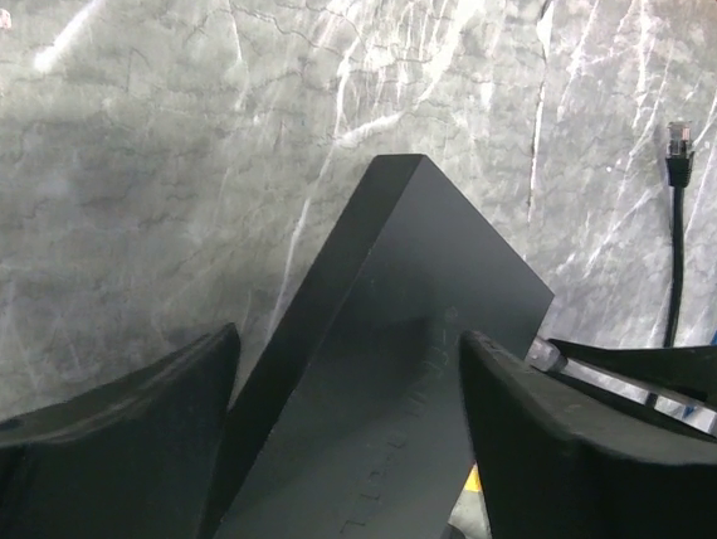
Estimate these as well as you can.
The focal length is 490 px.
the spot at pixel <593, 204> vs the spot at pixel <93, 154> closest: The spot at pixel <93, 154>.
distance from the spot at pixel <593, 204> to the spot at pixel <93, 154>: 9.4in.
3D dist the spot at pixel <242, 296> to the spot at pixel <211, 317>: 0.4in.
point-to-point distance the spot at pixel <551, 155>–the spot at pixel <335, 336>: 6.1in.
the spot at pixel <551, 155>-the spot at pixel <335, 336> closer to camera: The spot at pixel <335, 336>.
